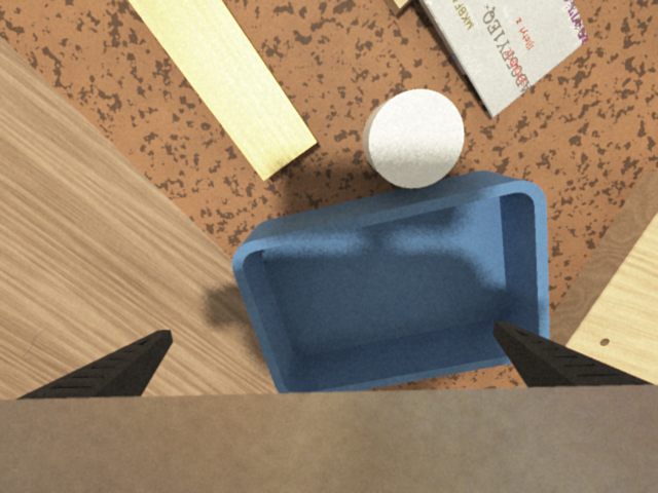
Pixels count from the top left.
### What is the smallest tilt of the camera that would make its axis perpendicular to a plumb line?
roughly 71 deg

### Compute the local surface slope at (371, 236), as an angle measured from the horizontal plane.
roughly 0 deg

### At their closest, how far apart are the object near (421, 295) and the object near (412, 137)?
roughly 0.5 centimeters

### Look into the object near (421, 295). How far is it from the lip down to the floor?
roughly 2.6 centimeters

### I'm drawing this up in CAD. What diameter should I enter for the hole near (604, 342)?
roughly 0.4 centimeters

